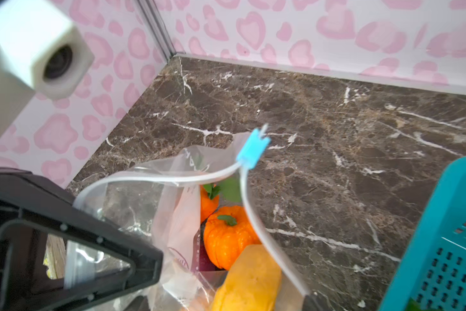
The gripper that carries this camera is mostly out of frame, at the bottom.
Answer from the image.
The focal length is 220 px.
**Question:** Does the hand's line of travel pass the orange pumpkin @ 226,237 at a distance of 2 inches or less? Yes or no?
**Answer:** No

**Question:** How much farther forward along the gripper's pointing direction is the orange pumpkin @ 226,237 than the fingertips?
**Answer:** About 12.6 centimeters

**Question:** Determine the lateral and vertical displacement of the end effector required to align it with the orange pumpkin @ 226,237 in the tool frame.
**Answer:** 0.5 centimeters right; 6.9 centimeters down

